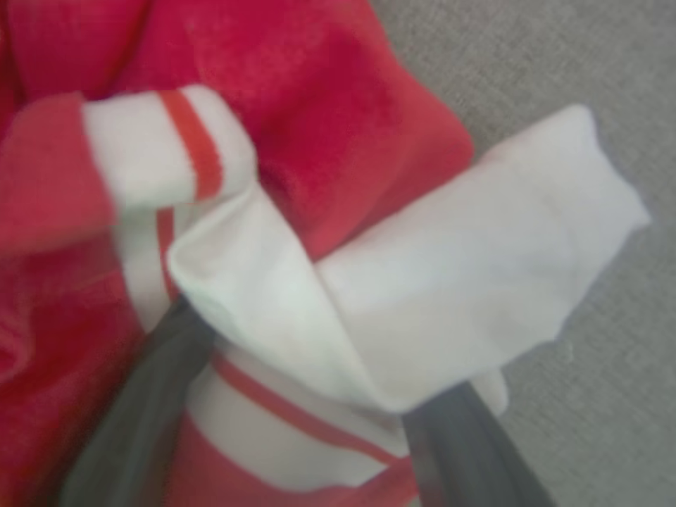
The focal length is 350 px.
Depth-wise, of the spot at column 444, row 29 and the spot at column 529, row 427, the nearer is the spot at column 444, row 29.
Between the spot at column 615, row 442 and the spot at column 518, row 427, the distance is 1.1 inches.
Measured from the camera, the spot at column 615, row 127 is 3.0 inches away.
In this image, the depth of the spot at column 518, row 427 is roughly 3.7 inches.
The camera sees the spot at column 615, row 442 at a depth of 3.8 inches.
